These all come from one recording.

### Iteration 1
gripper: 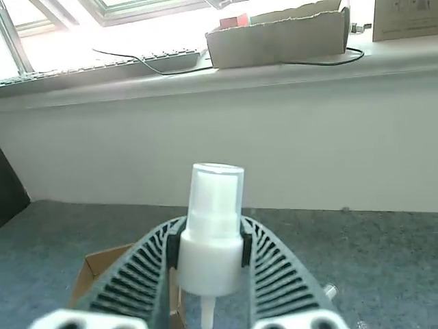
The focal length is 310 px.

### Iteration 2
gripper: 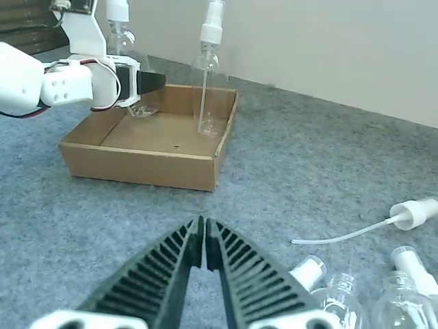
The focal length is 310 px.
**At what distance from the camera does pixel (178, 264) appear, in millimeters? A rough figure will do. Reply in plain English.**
Depth: 99 mm.

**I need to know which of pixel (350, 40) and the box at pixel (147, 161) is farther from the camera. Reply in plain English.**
That's pixel (350, 40).

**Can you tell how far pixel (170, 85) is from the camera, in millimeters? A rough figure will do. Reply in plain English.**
Roughly 400 mm from the viewpoint.

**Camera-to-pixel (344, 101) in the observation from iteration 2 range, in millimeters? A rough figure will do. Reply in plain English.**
Depth: 446 mm.

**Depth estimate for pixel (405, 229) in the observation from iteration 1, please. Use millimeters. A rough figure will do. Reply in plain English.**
About 464 mm from the camera.

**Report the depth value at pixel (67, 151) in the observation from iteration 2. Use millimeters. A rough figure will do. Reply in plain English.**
Estimated at 294 mm.

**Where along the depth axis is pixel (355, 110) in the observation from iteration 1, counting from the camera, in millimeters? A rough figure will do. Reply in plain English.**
I'd estimate 435 mm.

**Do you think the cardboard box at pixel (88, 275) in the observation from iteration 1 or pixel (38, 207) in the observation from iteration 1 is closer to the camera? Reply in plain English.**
The cardboard box at pixel (88, 275) in the observation from iteration 1 sits closer.

